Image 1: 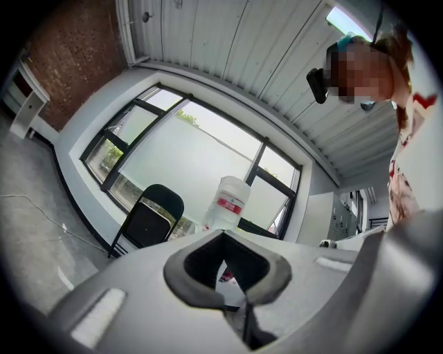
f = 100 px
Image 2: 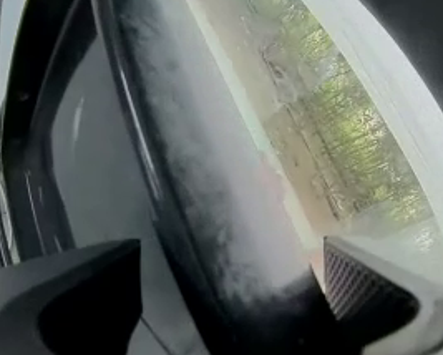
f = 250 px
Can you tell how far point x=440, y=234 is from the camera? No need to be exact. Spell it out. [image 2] One foot
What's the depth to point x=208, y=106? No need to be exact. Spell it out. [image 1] Five feet
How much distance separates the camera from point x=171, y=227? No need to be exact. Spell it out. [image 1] Three feet
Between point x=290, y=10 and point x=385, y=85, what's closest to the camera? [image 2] Point x=385, y=85
